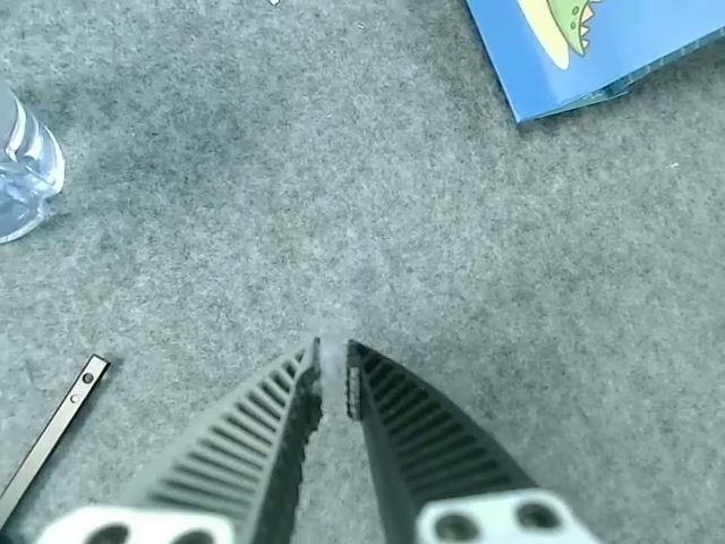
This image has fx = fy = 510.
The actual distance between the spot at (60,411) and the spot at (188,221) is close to 9.0 cm.
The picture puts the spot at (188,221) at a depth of 22.3 cm.
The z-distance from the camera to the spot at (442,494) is 8.1 cm.
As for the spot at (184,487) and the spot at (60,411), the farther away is the spot at (60,411).
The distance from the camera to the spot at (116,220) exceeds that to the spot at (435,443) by 12.5 cm.
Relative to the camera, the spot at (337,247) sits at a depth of 23.3 cm.
